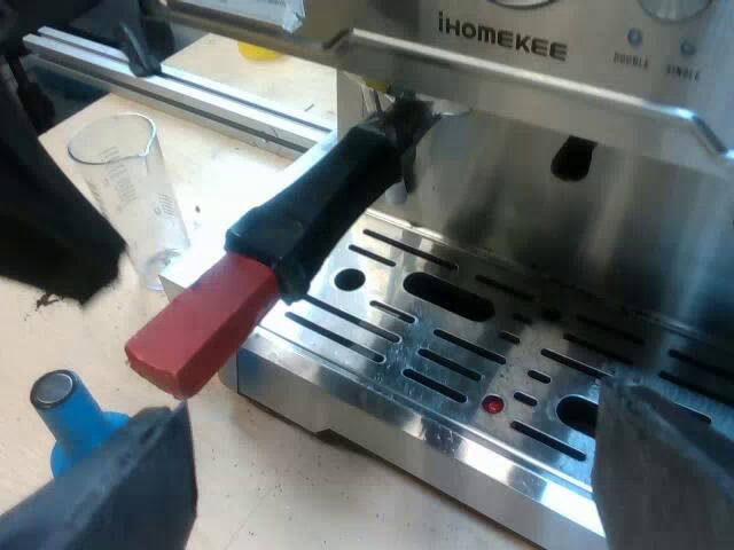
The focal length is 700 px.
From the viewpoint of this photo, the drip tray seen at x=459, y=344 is 374 millimeters away.
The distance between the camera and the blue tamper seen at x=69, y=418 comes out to 354 millimeters.
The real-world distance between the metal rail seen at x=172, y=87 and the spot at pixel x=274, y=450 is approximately 386 millimeters.
